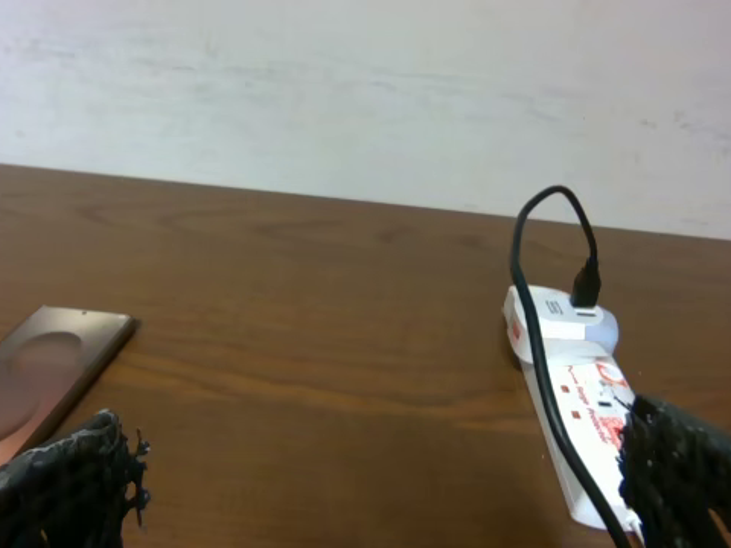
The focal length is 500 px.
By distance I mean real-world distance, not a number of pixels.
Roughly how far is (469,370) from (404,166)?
0.31m

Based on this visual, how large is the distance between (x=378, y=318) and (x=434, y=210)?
0.789 ft

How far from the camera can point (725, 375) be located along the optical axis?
38.0 centimetres

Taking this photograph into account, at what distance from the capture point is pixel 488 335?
0.40 metres

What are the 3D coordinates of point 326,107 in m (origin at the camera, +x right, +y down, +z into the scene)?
(-0.045, -0.192, 0.567)

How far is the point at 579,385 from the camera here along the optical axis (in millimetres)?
319

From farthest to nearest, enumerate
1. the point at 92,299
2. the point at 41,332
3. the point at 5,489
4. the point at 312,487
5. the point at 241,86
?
1. the point at 241,86
2. the point at 92,299
3. the point at 41,332
4. the point at 312,487
5. the point at 5,489

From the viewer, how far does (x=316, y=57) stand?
542 mm

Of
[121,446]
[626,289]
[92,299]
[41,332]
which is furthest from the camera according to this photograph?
[626,289]

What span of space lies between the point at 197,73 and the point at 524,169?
0.40m

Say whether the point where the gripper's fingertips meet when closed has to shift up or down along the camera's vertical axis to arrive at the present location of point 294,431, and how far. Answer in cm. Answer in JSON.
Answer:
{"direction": "down", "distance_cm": 6.3}

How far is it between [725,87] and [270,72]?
0.49 meters

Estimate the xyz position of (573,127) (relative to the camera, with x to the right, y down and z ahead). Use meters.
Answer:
(0.234, -0.166, 0.555)

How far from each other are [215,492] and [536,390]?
0.22 meters

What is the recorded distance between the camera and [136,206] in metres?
0.56

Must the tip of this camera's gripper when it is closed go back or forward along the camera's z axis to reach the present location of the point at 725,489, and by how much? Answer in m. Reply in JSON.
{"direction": "back", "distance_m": 0.027}

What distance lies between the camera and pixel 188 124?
59.0cm

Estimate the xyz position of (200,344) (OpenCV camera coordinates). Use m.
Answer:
(-0.123, 0.053, 0.366)

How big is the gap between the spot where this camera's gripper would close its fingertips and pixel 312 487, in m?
0.20

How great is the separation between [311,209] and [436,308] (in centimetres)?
22.7

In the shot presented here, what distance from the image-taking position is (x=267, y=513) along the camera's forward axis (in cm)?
25.7

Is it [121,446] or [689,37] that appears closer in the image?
[121,446]

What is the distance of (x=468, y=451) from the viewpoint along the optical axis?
0.30 meters

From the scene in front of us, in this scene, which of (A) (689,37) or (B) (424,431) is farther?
(A) (689,37)

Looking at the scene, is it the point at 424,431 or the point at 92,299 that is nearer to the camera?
the point at 424,431

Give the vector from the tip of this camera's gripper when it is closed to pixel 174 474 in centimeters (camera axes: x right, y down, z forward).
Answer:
(-10.5, 7.7, 17.8)

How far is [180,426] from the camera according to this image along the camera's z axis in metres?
0.30
